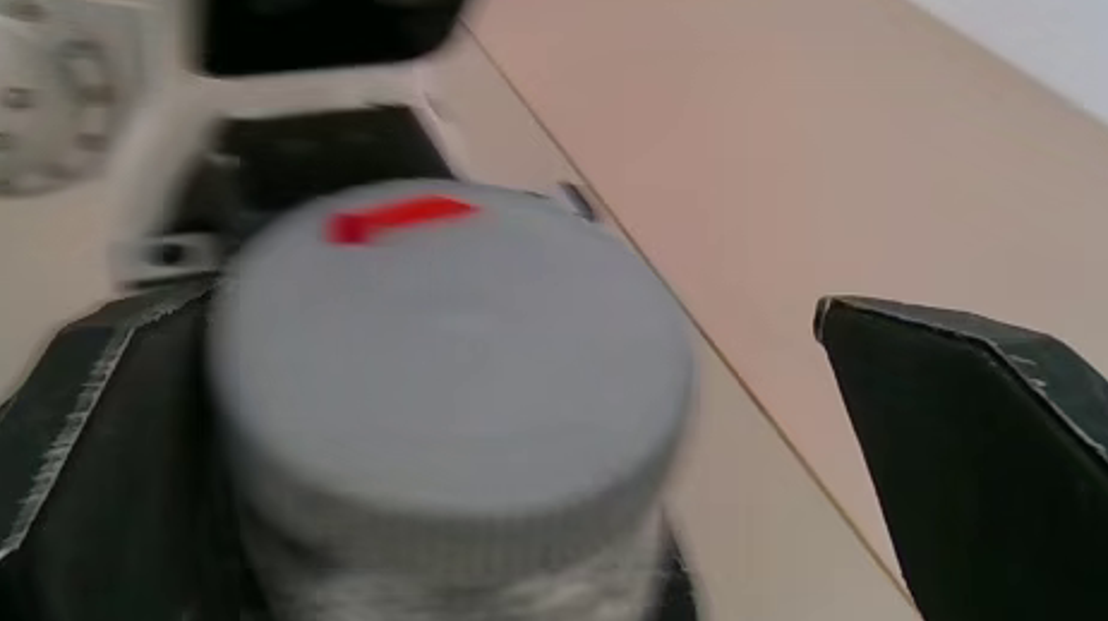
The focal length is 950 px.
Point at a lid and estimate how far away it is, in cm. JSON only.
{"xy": [456, 368], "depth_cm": 8.5}
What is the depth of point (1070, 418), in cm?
6.7
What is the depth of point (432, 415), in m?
0.080
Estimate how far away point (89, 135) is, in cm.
21.4
